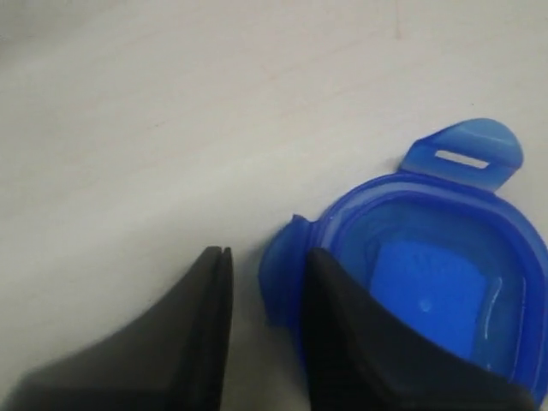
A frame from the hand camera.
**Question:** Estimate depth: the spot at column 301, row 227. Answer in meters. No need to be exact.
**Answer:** 0.14 m

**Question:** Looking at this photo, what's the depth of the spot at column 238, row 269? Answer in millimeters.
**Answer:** 135 mm

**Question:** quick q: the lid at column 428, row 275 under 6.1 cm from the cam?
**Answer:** no

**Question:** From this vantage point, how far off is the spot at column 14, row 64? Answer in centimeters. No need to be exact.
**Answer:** 14 cm

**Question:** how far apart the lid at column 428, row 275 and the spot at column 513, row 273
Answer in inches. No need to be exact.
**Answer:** 1 in

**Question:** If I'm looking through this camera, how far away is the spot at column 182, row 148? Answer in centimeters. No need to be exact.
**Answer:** 14 cm

